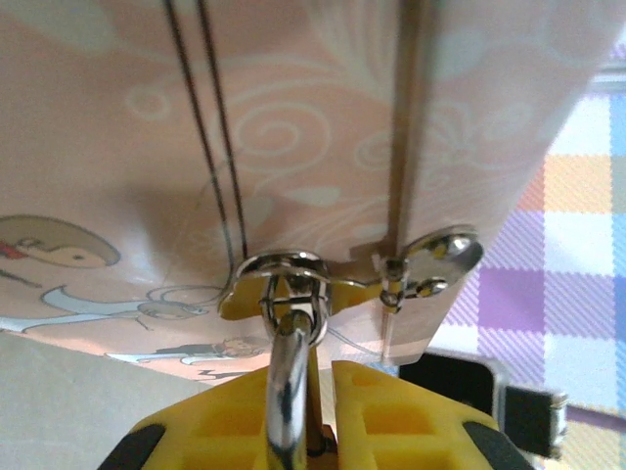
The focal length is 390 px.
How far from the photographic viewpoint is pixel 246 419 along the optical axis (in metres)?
0.068

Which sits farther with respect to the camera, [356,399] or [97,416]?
[97,416]

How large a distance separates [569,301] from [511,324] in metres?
0.086

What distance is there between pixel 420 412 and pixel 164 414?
0.044 m

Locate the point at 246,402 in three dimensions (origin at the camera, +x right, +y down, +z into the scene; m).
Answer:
(-0.011, 0.030, 0.070)

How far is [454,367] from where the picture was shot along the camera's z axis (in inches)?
6.33

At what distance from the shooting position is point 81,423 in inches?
5.90

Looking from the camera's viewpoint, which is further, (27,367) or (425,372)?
(425,372)

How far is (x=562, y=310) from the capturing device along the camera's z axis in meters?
0.536

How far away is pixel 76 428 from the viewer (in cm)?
14.8

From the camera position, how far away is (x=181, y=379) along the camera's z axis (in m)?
0.224

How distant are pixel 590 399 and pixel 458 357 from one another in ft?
1.644

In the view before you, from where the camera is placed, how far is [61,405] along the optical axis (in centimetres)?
13.9

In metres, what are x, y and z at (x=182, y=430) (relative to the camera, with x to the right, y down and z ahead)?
(-0.020, 0.031, 0.061)

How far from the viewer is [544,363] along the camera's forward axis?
20.84 inches

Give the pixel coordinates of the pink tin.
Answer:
(293, 127)
